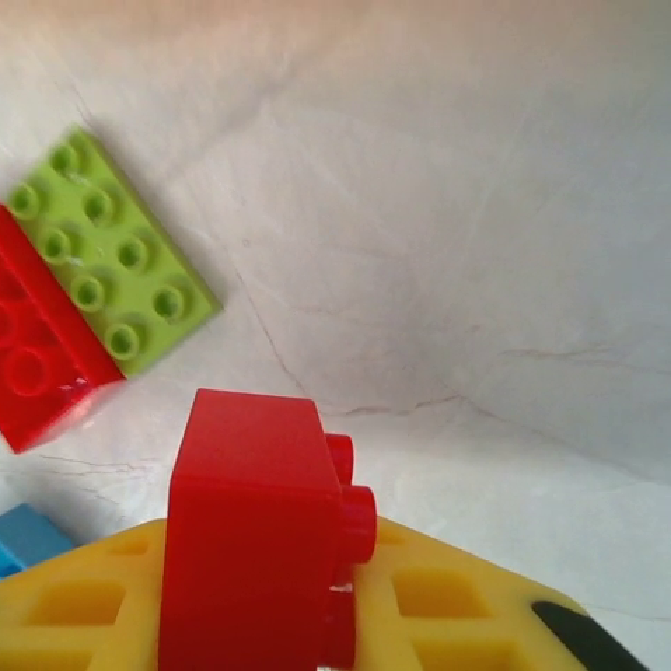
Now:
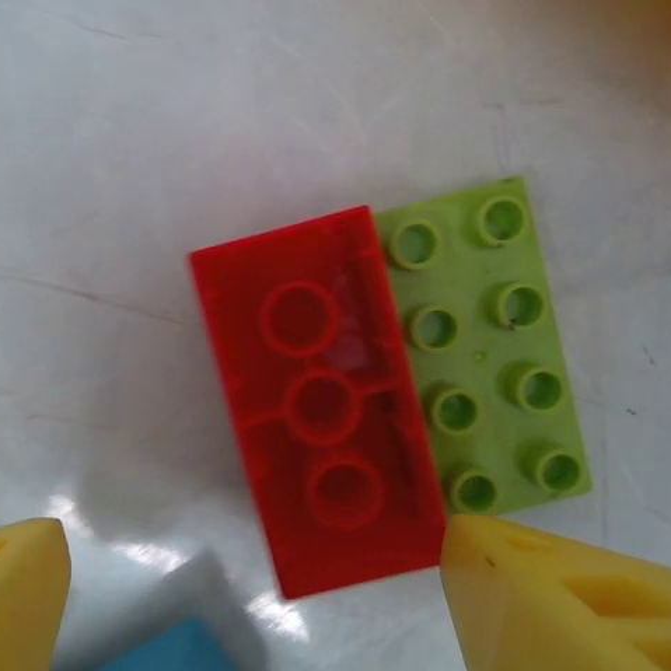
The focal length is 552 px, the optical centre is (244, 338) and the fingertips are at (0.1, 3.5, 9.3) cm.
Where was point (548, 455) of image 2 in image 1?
[150, 294]
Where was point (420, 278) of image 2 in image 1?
[39, 220]
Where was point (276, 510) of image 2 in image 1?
out of view
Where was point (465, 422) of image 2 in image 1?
[96, 297]
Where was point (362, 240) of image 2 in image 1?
out of view
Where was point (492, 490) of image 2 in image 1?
[132, 337]
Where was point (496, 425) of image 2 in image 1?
[119, 290]
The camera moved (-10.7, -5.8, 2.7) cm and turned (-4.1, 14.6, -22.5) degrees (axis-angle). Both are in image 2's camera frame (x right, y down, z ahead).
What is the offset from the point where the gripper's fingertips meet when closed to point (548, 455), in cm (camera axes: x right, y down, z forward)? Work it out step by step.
In image 1: (150, 294)
Lens distortion: small
Without the rotation = (150, 294) rotated by (4.1, -14.6, 22.5) degrees = (32, 185)
Shift in x = 32 − 548 = -516 px
Pixels from centre = 32 − 244 = -212 px
Depth = (focal length × move right − pixels from centre × move ahead) / shift = (552 × (-10.7) − (-212) × 2.7) / (-516) = (-5906.4 − (-572.4)) / (-516) = -5334 / (-516) = 10.3 cm
Right of the camera = (x − centre x) × depth / focal length = (548 − 244) × 10.3 / 552 = 5.7 cm
Down from the camera = (y − centre y) × depth / focal length = (455 − 338) × 10.3 / 552 = 2.2 cm
Offset = (right, down, depth) − fingertips = (5.7, 2.2, 10.3) − (0.1, 3.5, 9.3) = (5.6, -1.3, 1.0) cm
If I closed now, would that point be between the fingertips? no
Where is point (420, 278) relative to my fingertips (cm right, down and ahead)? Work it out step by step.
In image 1: (39, 220)
Lens distortion: small
Without the rotation = (39, 220) rotated by (4.1, -14.6, 22.5) degrees = (-62, 49)
Shift in x = -62 − 420 = -482 px
Pixels from centre = -62 − 244 = -306 px
Depth = (focal length × move right − pixels from centre × move ahead) / shift = (552 × (-10.7) − (-306) × 2.7) / (-482) = (-5906.4 − (-826.2)) / (-482) = -5080.2 / (-482) = 10.5 cm
Right of the camera = (x − centre x) × depth / focal length = (420 − 244) × 10.5 / 552 = 3.3 cm
Down from the camera = (y − centre y) × depth / focal length = (278 − 338) × 10.5 / 552 = -1.1 cm
Offset = (right, down, depth) − fingertips = (3.3, -1.1, 10.5) − (0.1, 3.5, 9.3) = (3.2, -4.6, 1.2) cm
If I closed now, would that point be between the fingertips? no
